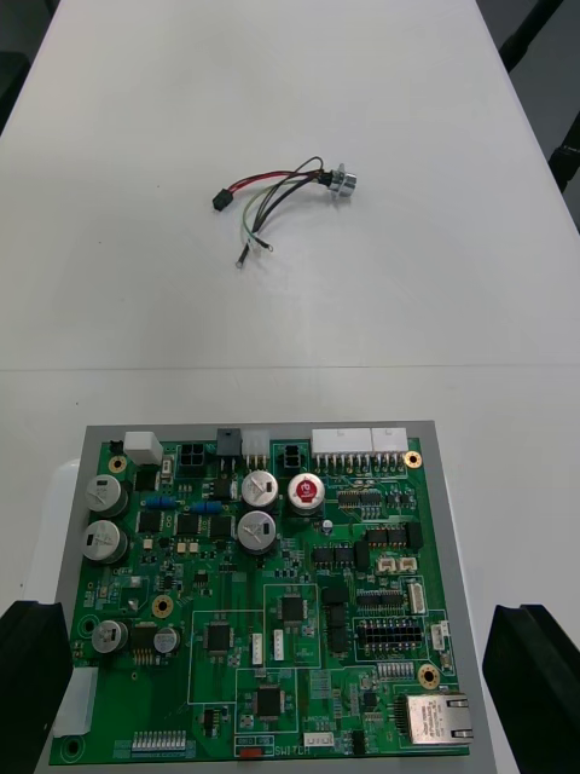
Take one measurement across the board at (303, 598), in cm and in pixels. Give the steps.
Real span ≈ 17.4 cm
Endpoints: (76, 603), (444, 595)
Span in the image = √((444 − 76)² + (603 − 595)²) = 368 px
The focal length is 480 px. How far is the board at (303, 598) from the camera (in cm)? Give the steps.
Distance = focal length × real span ÷ span in the image = 480 × 17.4 ÷ 368 = 22.7 cm
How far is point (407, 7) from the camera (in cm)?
81.7
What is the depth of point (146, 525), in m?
0.238
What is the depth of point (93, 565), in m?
0.231
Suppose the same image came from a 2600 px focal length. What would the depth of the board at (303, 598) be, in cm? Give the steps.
Distance = focal length × real span ÷ span in the image = 2600 × 17.4 ÷ 368 = 122.9 cm
